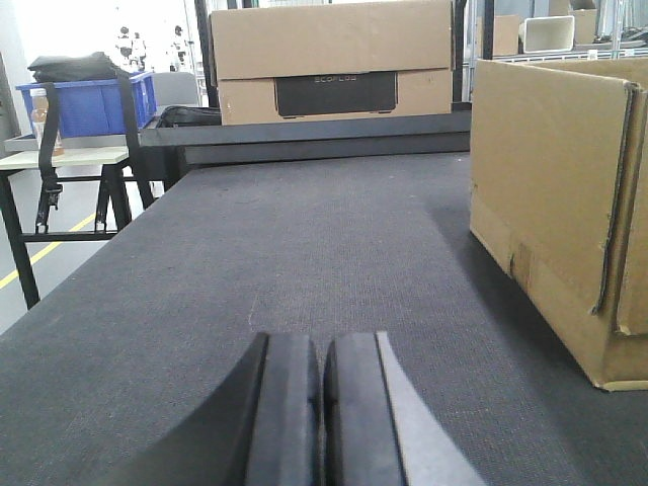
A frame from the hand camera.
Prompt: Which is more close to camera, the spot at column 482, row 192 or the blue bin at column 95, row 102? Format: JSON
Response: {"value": "spot at column 482, row 192"}

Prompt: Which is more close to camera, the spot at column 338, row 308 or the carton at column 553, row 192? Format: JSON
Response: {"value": "carton at column 553, row 192"}

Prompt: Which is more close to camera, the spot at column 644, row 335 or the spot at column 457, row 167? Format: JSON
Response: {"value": "spot at column 644, row 335"}

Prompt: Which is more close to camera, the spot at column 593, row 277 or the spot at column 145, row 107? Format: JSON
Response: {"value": "spot at column 593, row 277"}

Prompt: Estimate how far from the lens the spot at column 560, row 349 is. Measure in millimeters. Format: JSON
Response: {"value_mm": 389}

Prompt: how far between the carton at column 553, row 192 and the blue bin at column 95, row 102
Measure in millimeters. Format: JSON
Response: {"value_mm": 1335}

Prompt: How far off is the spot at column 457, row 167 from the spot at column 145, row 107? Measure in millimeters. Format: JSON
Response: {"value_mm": 1098}

